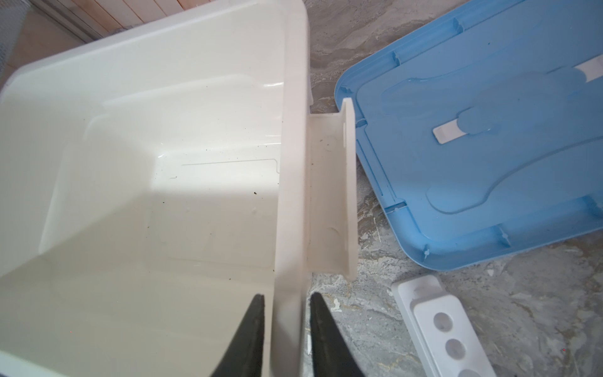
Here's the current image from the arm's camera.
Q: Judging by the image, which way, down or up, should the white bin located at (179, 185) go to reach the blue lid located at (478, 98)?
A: Up.
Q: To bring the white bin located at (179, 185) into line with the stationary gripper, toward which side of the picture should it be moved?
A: Right.
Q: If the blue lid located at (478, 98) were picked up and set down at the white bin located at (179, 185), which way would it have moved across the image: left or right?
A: Left.
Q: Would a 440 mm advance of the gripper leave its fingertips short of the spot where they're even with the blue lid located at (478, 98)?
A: Nope.
